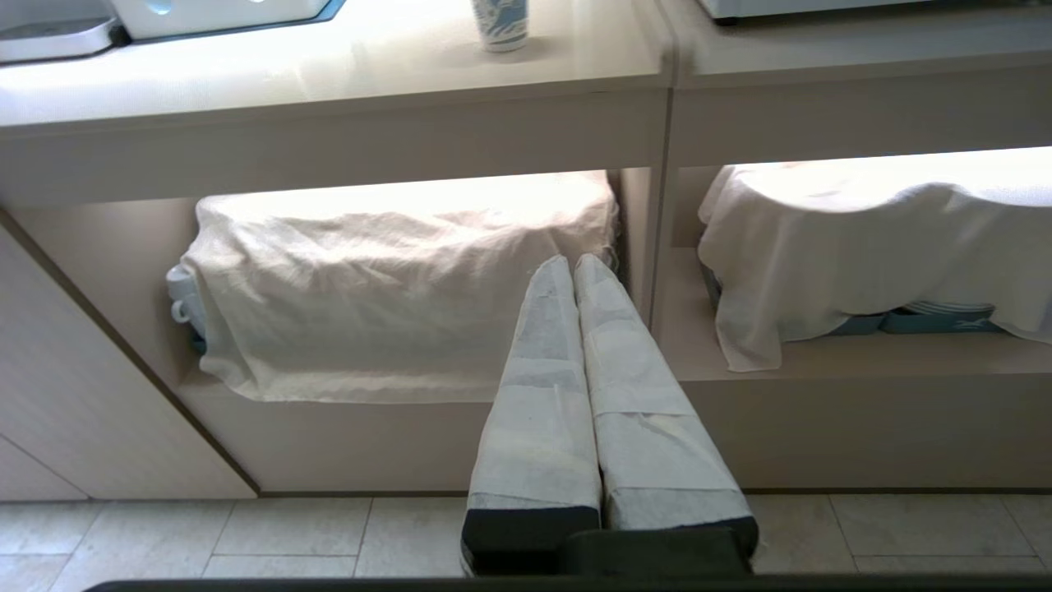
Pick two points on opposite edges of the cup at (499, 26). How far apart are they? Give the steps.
Real size ≈ 5.4 cm
Edge pixels: (478, 26), (527, 26)
Size in pixels = 527 - 478 = 49 px
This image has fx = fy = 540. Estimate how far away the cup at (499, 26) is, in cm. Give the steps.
Depth = focal length × real size / size in pixels = 540 × 5.4 / 49 = 59.5 cm
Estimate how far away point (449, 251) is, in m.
0.861
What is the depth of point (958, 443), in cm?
96.4
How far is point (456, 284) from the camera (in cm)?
85.9
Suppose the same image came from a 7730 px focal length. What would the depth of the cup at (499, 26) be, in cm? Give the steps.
Depth = focal length × real size / size in pixels = 7730 × 5.4 / 49 = 851.9 cm
